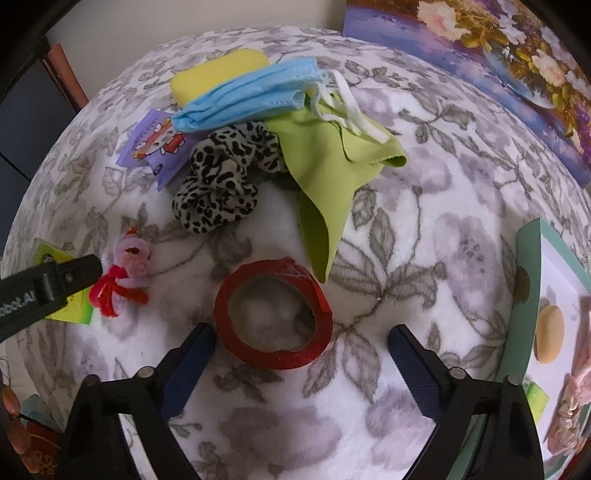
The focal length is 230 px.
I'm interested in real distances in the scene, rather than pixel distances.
point-to-point distance the spot at pixel <376, 335>–the spot at pixel <376, 329> - 3 mm
point-to-point distance the spot at pixel <258, 414>–the spot at pixel <115, 207> - 186 mm
point-to-point distance the spot at pixel <399, 212>–the spot at pixel <325, 96> - 83 mm
the spot at pixel <376, 335> observed depth - 112 mm
the spot at pixel <399, 212> distance from viewpoint - 132 mm
distance from camera to the spot at pixel <258, 414> - 100 mm
